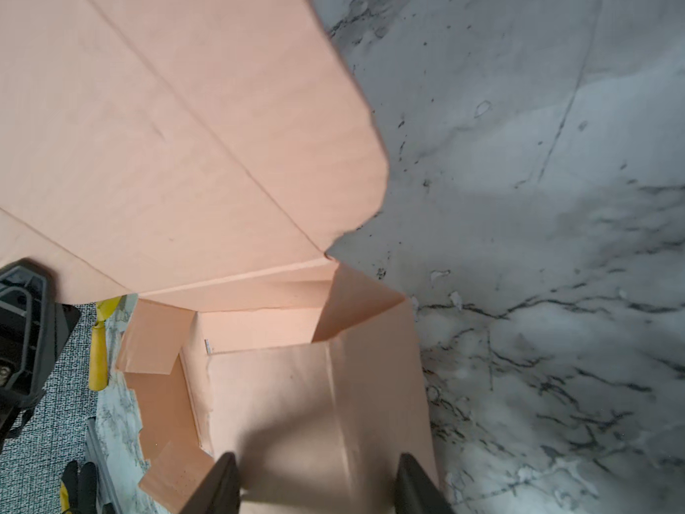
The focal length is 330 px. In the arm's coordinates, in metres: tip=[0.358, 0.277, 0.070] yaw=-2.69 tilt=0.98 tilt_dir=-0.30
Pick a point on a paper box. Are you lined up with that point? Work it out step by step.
Paper box: at (148, 143)
Where the gripper would land, going straight down: (321, 476)
Offset right in the image ≈ 0.000 m
Offset up in the image ≈ 0.076 m
Image right, in the arm's axes = (cos(yaw), sin(yaw)) = (cos(-2.69), sin(-2.69)) = (-0.900, -0.436)
Image up, in the arm's axes = (-sin(yaw), cos(yaw)) = (0.436, -0.900)
Move = offset right * image right + offset up * image up = 0.000 * (-0.900, -0.436) + 0.076 * (0.436, -0.900) = (0.033, -0.068) m
Target = tip + move = (0.358, 0.277) + (0.033, -0.068) = (0.391, 0.209) m
Length of the move = sqrt(0.033^2 + (-0.068)^2) = 0.076 m
Lined up (within 0.02 m)? 0.076 >= 0.02, so no
